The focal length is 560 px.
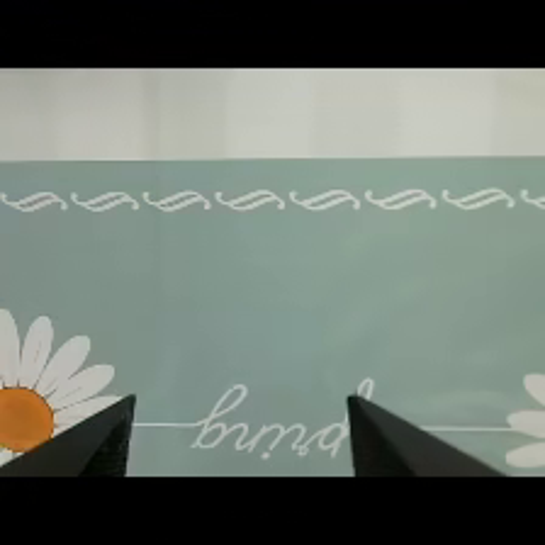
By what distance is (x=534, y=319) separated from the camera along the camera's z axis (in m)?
0.281

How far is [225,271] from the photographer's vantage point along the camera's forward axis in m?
0.284

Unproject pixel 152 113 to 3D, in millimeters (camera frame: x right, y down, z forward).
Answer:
(-41, -91, 268)

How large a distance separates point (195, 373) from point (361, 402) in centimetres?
12.9

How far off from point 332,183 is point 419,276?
0.064 meters

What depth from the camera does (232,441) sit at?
307mm

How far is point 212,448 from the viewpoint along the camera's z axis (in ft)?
1.012

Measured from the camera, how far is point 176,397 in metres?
0.303

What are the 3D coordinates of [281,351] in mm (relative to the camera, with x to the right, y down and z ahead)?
(23, 25, 293)

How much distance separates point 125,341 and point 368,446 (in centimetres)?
16.0

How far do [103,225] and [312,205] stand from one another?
0.346 ft

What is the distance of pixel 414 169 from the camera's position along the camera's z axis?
0.267 metres

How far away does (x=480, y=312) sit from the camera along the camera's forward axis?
0.923 ft

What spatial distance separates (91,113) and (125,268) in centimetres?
7.7

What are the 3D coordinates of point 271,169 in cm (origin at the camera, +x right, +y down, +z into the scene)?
(1.7, -6.5, 27.1)

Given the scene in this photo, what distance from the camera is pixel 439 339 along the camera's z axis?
28.6 centimetres

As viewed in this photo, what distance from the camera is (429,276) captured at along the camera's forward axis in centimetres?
27.9

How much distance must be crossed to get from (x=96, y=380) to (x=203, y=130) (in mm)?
144
